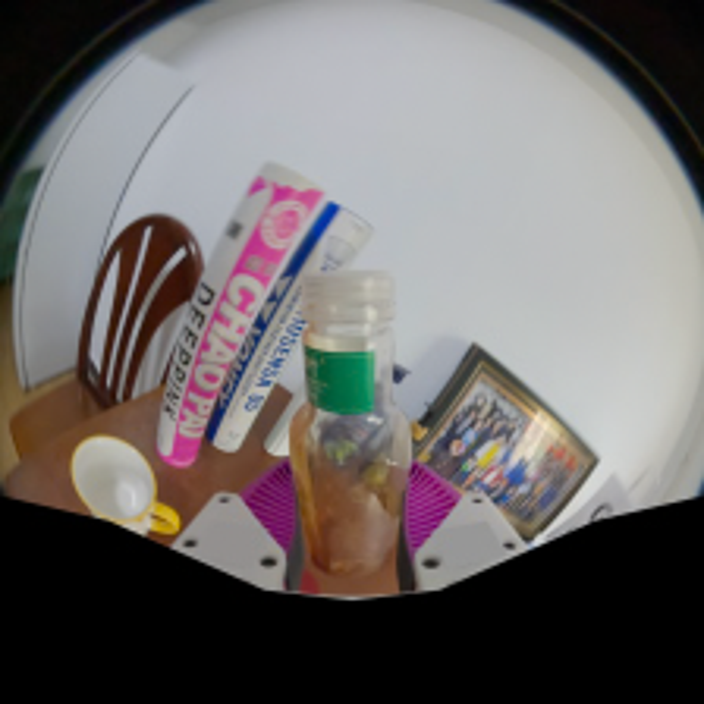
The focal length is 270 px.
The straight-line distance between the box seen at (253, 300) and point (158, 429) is 9.0in.
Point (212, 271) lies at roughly 8.3in from the camera.
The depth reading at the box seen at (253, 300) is 9.3in.
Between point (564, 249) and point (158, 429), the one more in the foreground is point (158, 429).
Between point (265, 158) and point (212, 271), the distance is 20.7in.
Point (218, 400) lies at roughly 14.2in from the camera.
